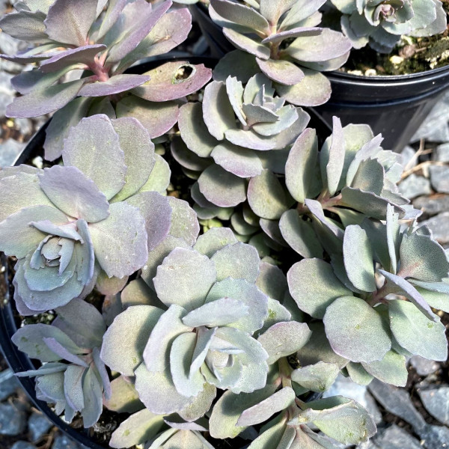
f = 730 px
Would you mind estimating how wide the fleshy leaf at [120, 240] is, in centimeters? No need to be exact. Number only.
3
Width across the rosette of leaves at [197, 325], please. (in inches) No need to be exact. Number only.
3
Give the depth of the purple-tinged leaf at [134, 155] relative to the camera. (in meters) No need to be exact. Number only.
0.30
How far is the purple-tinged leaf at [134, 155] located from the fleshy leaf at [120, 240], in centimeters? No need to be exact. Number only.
4
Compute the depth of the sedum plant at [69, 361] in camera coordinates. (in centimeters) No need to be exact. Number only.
31
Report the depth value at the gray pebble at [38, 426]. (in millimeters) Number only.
485
